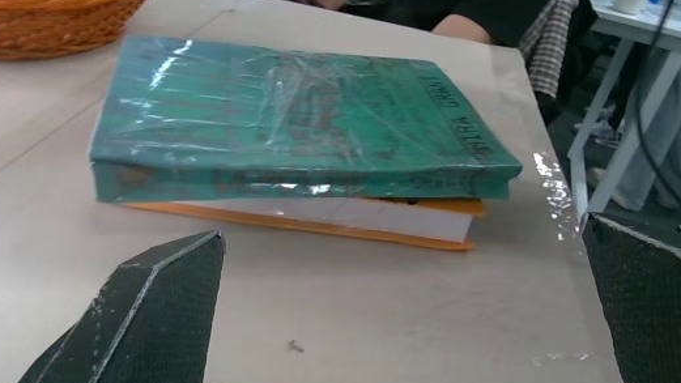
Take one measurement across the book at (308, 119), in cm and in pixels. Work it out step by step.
Actual size ~ 22.5 cm
Edge pixels: (99, 119), (481, 119)
Size in the image = 481 - 99 = 382 px
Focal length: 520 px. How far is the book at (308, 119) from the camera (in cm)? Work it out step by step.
Depth = focal length * actual size / size in the image = 520 * 22.5 / 382 = 30.6 cm
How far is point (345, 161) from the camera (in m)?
0.268
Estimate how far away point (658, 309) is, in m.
0.076
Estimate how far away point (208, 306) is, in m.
0.095
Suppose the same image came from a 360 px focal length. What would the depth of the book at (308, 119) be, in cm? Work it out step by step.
Depth = focal length * actual size / size in the image = 360 * 22.5 / 382 = 21.2 cm
